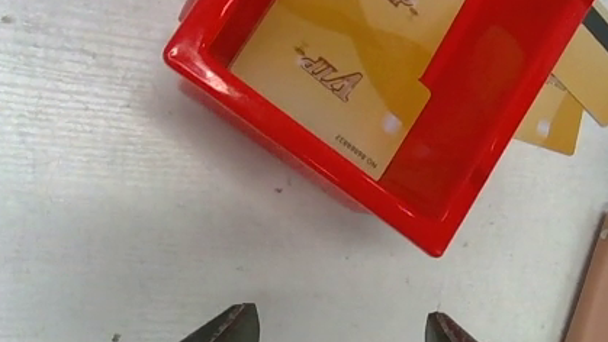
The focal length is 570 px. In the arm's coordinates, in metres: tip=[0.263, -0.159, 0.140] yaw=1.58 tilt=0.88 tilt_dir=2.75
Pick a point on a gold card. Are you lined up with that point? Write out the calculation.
Gold card: pixel (343, 47)
Spot straight below the gripper: (235, 268)
Gap right in the image ≈ 0.048 m
Gap up in the image ≈ 0.102 m
Image right, in the arm's axes = (cos(yaw), sin(yaw)) = (cos(1.58), sin(1.58)) = (-0.009, 1.000)
Image up, in the arm's axes = (-sin(yaw), cos(yaw)) = (-1.000, -0.009)
Move = gap right * image right + gap up * image up = 0.048 * (-0.009, 1.000) + 0.102 * (-1.000, -0.009) = (-0.102, 0.047) m
New position = tip + move = (0.263, -0.159) + (-0.102, 0.047) = (0.161, -0.112) m
Length of the move = sqrt((-0.102)^2 + 0.047^2) = 0.112 m
Lined up (within 0.02 m)? 0.112 >= 0.02, so no
